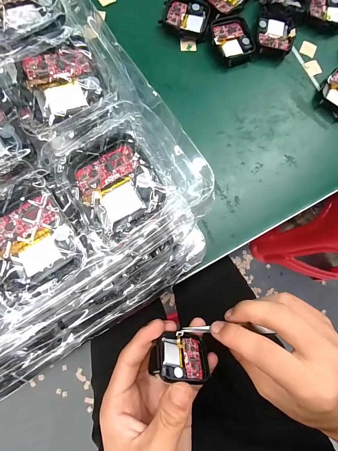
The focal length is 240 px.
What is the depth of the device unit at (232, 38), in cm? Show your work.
Opposite edges: (224, 16), (240, 64)
Actual span ≈ 4.9 cm
Span in pixels = √((240 - 224)² + (64 - 16)²) = 51 px
Depth = focal length × actual span / span in pixels = 240 × 4.9 / 51 = 23.1 cm
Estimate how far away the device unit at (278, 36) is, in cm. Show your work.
Opposite edges: (280, 15), (280, 59)
Actual span ≈ 4.3 cm
Span in pixels = 59 - 15 = 44 px
Depth = focal length × actual span / span in pixels = 240 × 4.3 / 44 = 23.5 cm
